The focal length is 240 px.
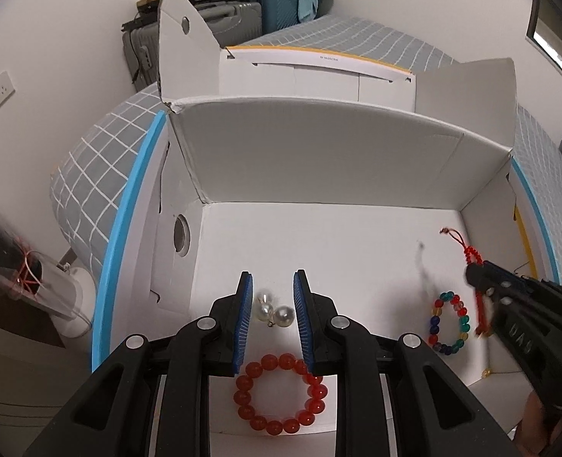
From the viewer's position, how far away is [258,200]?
23.1 cm

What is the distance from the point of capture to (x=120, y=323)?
80 millimetres

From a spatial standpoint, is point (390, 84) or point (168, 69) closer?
point (168, 69)

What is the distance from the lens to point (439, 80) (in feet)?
0.835

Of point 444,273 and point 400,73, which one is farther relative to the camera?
point 400,73

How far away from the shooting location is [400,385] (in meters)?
0.052

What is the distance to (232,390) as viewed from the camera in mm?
156

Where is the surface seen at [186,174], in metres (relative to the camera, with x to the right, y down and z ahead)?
(-0.078, -0.045, 0.181)

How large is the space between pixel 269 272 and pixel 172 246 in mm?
87

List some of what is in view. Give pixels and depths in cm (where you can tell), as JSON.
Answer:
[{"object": "multicoloured bead bracelet", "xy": [449, 323]}, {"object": "open white cardboard box", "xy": [312, 171], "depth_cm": 19.5}, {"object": "red bead bracelet", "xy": [279, 393]}]

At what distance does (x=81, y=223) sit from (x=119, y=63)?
0.675 meters

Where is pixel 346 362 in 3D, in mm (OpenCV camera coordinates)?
(19, 38, 57)

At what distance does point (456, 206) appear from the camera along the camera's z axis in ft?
0.792

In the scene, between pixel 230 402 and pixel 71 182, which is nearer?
pixel 230 402

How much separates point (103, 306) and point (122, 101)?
0.871m

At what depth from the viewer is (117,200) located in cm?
23.1

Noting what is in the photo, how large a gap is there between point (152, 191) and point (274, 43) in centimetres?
67.5

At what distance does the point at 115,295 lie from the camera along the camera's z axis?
8.0cm
